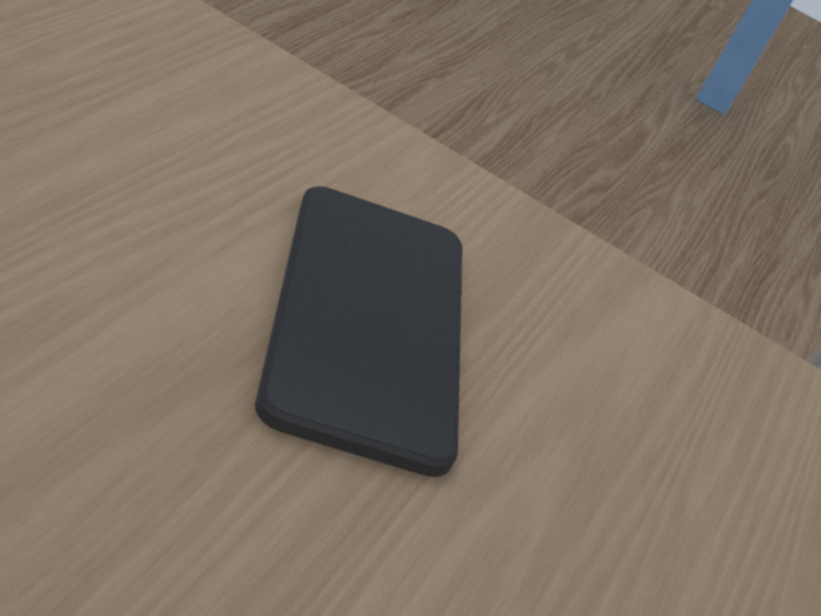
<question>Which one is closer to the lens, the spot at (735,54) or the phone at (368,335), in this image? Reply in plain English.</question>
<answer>The phone at (368,335).</answer>
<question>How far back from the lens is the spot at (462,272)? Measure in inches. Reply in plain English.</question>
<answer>Estimated at 19.6 inches.</answer>
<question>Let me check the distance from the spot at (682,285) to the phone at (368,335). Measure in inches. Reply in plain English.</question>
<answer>Around 79.9 inches.</answer>
